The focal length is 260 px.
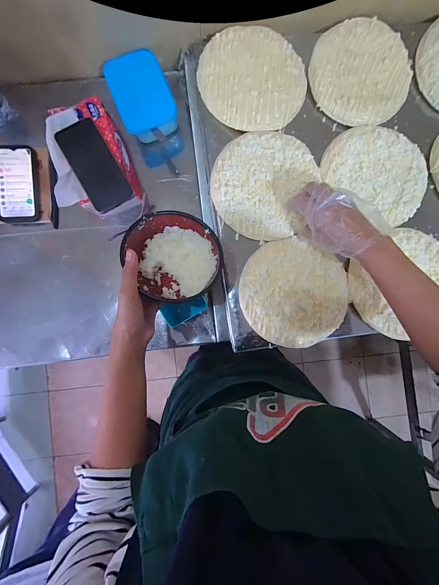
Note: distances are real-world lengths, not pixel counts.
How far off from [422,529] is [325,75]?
657 millimetres

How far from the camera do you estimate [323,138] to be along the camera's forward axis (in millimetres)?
525

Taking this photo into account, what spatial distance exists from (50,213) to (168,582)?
2.053ft

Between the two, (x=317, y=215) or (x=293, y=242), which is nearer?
(x=317, y=215)

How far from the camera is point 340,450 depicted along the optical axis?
0.234 m

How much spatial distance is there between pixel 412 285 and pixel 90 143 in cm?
57.3

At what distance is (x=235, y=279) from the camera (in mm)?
491

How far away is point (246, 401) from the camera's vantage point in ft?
0.984

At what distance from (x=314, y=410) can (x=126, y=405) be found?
22.7cm

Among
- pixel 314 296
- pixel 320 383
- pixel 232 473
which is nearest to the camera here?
pixel 232 473

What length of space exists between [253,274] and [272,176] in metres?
0.183

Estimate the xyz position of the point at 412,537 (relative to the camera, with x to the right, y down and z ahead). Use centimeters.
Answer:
(11.8, 15.0, 16.2)

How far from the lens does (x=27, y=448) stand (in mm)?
1293

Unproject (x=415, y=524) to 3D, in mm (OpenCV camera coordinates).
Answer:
(124, 147, 167)

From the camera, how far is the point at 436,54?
0.508 meters

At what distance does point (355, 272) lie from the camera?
49.1cm

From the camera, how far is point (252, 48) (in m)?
0.488

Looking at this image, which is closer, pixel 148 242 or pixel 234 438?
pixel 234 438

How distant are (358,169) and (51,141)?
57.4 centimetres

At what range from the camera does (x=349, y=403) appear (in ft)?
4.208

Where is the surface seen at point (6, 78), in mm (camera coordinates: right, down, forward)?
(-433, -436, 537)

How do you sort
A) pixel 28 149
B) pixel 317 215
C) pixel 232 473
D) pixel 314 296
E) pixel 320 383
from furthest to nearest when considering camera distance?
pixel 320 383 > pixel 28 149 > pixel 314 296 > pixel 317 215 > pixel 232 473

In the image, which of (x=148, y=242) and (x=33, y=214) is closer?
(x=148, y=242)
